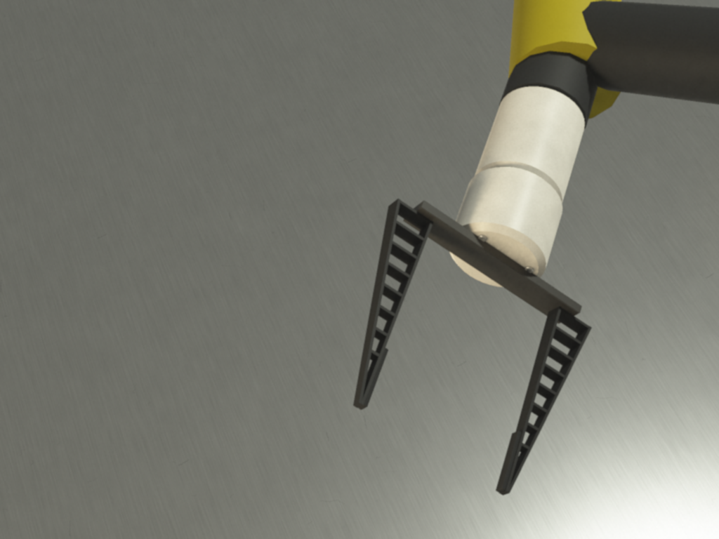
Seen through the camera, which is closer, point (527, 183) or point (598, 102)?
point (527, 183)

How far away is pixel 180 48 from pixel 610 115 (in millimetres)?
690

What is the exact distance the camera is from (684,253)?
1.65m

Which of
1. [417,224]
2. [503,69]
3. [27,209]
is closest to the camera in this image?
[417,224]

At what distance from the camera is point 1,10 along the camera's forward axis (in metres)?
1.93

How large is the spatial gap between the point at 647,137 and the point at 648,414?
0.48 metres

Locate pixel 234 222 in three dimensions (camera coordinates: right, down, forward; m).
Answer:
(-0.178, -0.067, 1.670)

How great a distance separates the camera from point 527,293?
0.68 meters

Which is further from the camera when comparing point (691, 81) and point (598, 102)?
point (598, 102)

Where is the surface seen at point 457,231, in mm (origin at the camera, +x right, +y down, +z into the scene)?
(55, -21, 653)

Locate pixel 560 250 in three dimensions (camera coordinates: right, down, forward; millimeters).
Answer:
(284, -27, 1649)

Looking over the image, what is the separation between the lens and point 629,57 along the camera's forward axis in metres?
0.71

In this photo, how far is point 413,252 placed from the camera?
647 mm

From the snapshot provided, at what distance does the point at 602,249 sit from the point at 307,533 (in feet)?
1.93

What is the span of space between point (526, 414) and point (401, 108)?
1.21 m

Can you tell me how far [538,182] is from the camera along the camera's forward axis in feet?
2.20

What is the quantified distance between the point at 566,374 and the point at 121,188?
3.796 feet

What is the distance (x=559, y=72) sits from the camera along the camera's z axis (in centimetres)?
72.1

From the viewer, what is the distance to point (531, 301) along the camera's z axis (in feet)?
2.24

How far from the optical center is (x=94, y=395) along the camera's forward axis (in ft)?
4.93

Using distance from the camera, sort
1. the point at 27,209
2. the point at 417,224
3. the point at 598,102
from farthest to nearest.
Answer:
the point at 27,209, the point at 598,102, the point at 417,224

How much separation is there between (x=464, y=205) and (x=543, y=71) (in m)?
0.11
